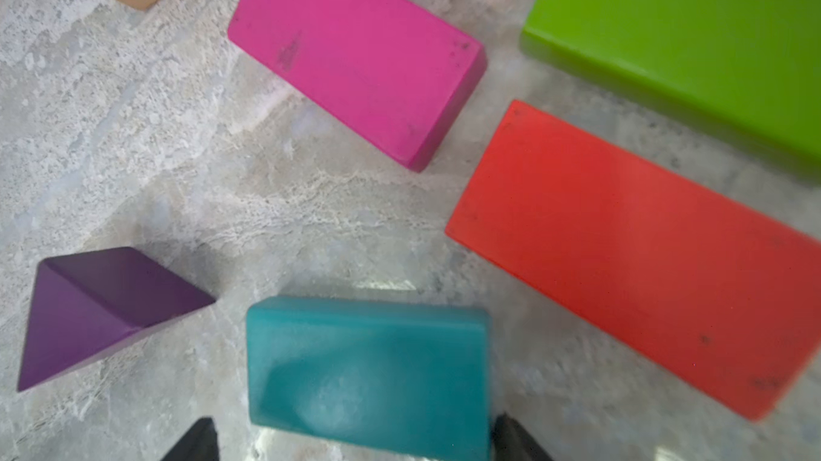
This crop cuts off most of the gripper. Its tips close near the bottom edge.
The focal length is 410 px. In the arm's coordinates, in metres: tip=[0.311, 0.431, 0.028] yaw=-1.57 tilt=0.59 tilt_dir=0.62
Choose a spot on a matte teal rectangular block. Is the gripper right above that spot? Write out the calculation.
Matte teal rectangular block: at (372, 374)
Where the gripper would land: (364, 439)
Error right in the picture ≈ 0.002 m
Error up in the picture ≈ 0.015 m
Picture right, in the arm's axes = (cos(yaw), sin(yaw)) = (cos(-1.57), sin(-1.57)) = (0.001, -1.000)
Picture up, in the arm's axes = (-sin(yaw), cos(yaw)) = (1.000, 0.001)
Move = error right × picture right + error up × picture up = 0.002 × (0.001, -1.000) + 0.015 × (1.000, 0.001) = (0.015, -0.002) m
Target = tip + move = (0.311, 0.431) + (0.015, -0.002) = (0.326, 0.429) m
Distance to move = √(0.015² + (-0.002)²) = 0.015 m
Lined up (within 0.02 m)? 0.015 < 0.02, so yes
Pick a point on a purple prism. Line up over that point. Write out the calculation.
Purple prism: at (106, 296)
Where the gripper would land: (364, 439)
Error right in the picture ≈ -0.071 m
Error up in the picture ≈ 0.028 m
Picture right, in the arm's axes = (cos(yaw), sin(yaw)) = (cos(-1.57), sin(-1.57)) = (0.001, -1.000)
Picture up, in the arm's axes = (-sin(yaw), cos(yaw)) = (1.000, 0.001)
Move = error right × picture right + error up × picture up = -0.071 × (0.001, -1.000) + 0.028 × (1.000, 0.001) = (0.028, 0.071) m
Target = tip + move = (0.311, 0.431) + (0.028, 0.071) = (0.339, 0.502) m
Distance to move = √(0.028² + 0.071²) = 0.076 m
Already lined up (within 0.02 m)? 0.076 ≥ 0.02, so no
